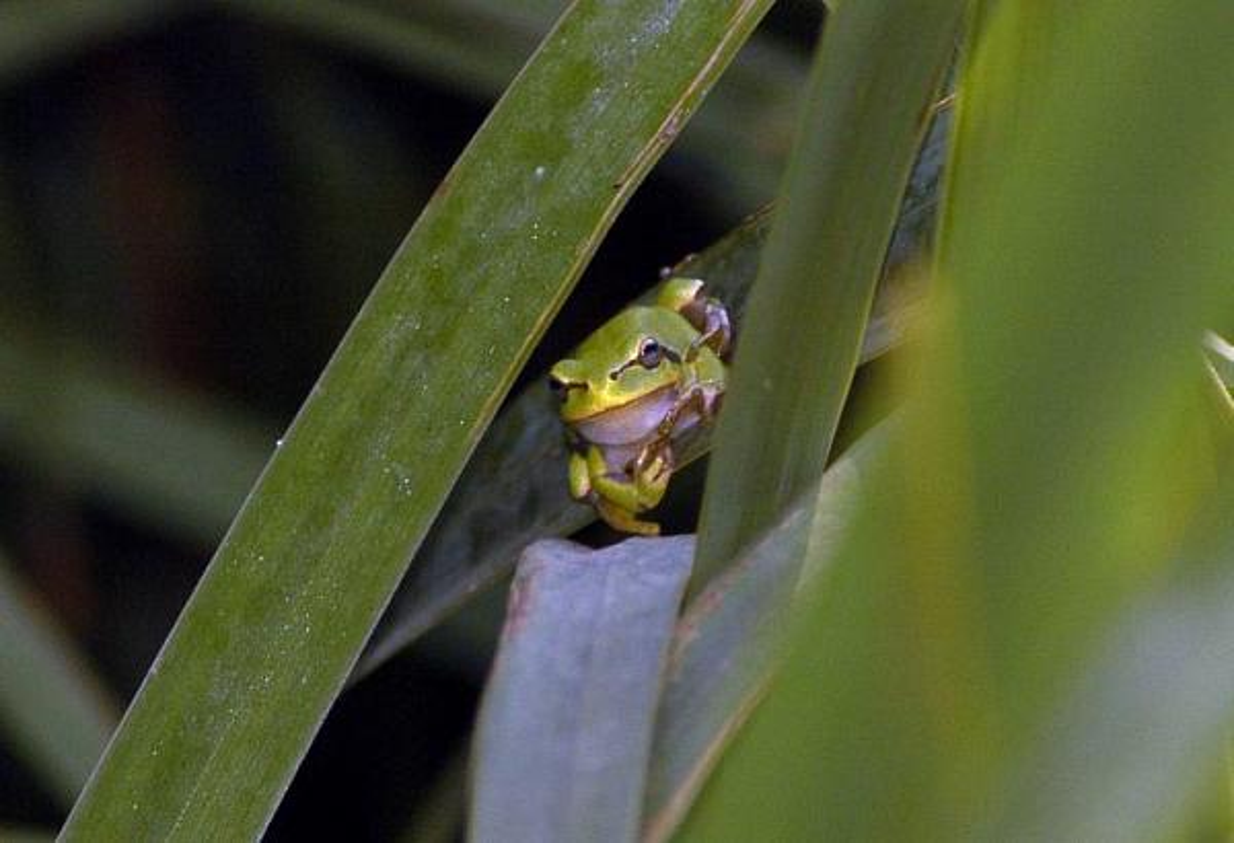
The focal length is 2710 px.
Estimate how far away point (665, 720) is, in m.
0.202
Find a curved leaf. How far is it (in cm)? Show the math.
Pixel: (535, 438)
Edge pixels: (358, 669), (947, 134)
Size in the image = √((947 − 358)² + (669 − 134)²) = 796 px
True size ≈ 8.5 cm
Depth = focal length × true size / size in the image = 2710 × 8.5 / 796 = 28.9 cm
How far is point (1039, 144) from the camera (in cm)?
17.8
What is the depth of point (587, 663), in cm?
21.0
